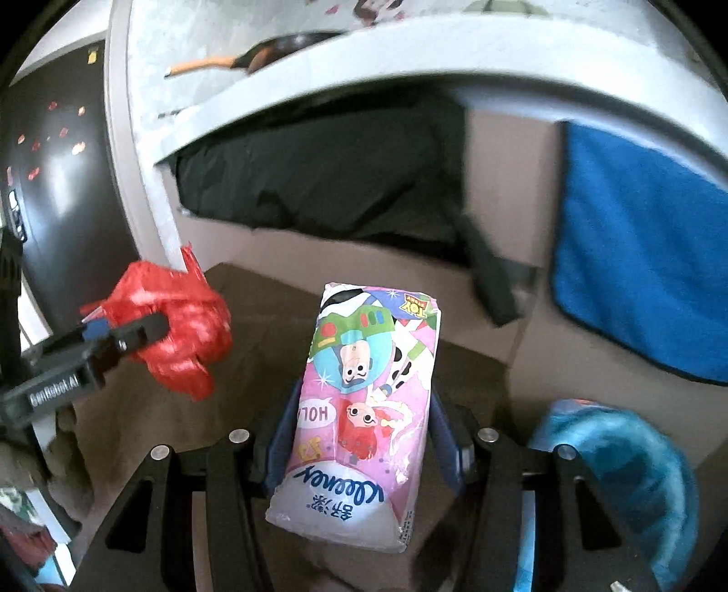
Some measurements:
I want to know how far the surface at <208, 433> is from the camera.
24.1cm
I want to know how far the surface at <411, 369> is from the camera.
10.3cm
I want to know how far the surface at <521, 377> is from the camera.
27.5cm
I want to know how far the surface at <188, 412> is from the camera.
26.3cm
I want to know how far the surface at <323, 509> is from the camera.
7.3cm
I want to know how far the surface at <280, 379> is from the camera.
29.7cm
